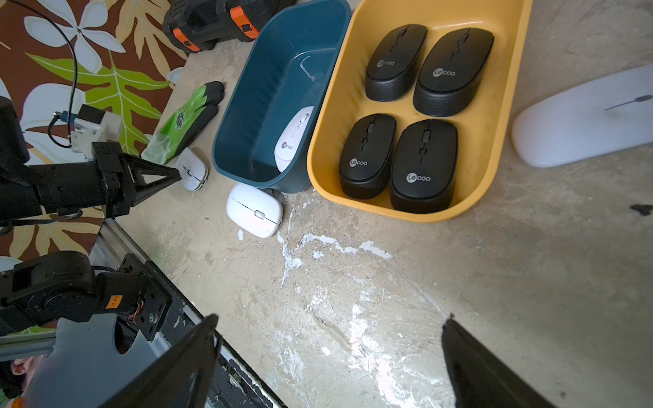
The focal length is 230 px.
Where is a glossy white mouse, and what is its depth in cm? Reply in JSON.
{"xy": [289, 140], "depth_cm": 30.6}
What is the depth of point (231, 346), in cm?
30.9
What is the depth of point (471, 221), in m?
0.21
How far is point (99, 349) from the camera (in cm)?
44.9
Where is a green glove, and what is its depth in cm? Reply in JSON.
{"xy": [173, 138], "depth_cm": 50.6}
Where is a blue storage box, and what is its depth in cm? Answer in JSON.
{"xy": [282, 84], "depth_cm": 38.7}
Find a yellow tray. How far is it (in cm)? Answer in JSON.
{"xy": [500, 16], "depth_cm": 23.2}
